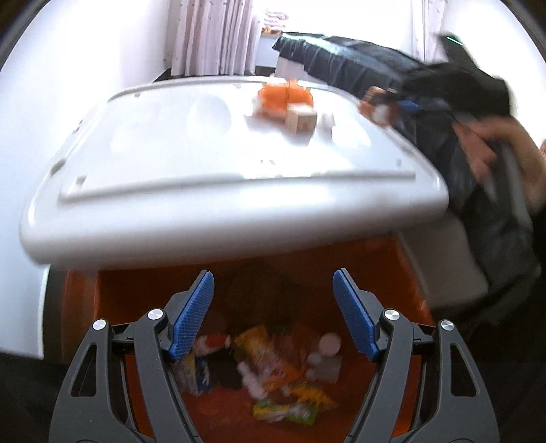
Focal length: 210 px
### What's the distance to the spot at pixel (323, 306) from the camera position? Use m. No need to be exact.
0.37m

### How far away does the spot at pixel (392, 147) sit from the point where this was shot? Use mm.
330mm

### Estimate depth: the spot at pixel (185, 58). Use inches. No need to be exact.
53in

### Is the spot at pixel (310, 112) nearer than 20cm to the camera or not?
no

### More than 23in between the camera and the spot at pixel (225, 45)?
yes

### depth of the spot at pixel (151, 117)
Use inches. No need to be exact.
10in

